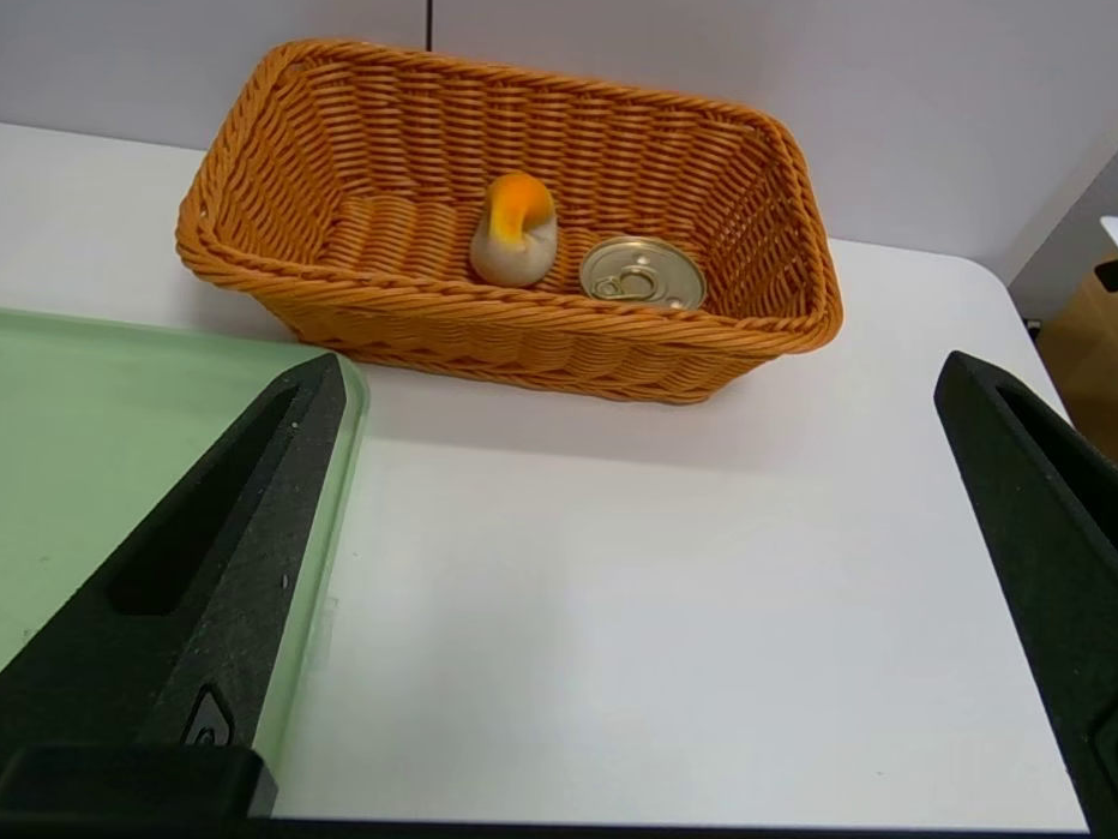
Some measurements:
object length the orange basket at (515, 323)	298 millimetres
the orange basket at (515, 323) compared to the bun at (512, 228), nearer	the orange basket
